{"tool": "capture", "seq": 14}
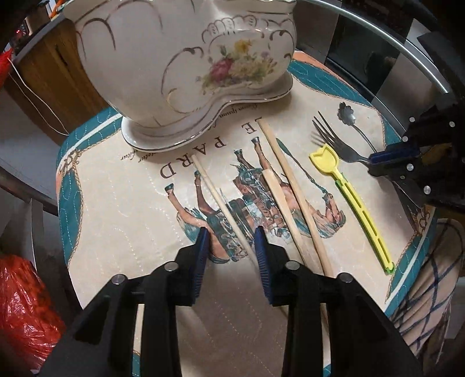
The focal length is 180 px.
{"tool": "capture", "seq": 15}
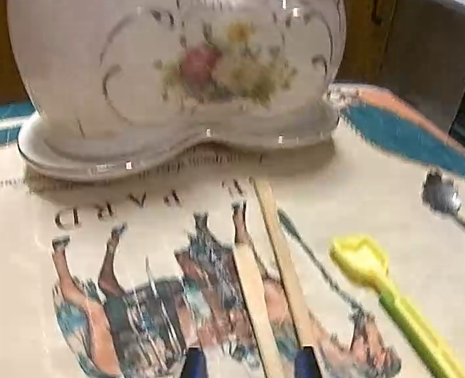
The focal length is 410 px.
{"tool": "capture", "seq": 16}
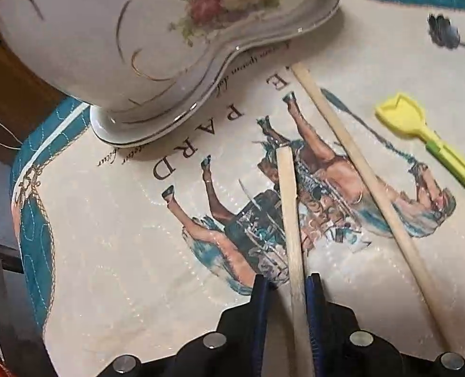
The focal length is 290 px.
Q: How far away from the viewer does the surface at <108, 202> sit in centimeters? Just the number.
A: 17.2
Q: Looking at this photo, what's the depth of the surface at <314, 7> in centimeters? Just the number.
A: 15.2
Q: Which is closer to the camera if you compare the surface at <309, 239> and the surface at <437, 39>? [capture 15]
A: surface at <309, 239>
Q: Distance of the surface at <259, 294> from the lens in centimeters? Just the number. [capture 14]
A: 10.9
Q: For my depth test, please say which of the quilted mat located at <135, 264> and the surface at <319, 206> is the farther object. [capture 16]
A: quilted mat located at <135, 264>
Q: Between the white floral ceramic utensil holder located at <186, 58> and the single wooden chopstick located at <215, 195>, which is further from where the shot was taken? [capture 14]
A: single wooden chopstick
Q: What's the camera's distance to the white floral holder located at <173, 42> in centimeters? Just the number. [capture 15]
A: 16.3
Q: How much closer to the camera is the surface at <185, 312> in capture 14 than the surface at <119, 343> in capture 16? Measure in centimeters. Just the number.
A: 3.3
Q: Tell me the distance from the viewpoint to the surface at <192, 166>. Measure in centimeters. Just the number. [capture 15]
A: 22.3
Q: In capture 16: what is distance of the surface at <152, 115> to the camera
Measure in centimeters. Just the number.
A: 15.7
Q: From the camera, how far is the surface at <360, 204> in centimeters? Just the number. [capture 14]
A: 12.4
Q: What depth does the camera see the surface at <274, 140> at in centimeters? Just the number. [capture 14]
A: 15.4
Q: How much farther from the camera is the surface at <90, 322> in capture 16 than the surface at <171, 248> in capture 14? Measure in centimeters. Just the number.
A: 2.5
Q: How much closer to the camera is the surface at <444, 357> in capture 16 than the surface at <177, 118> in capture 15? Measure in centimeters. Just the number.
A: 14.4
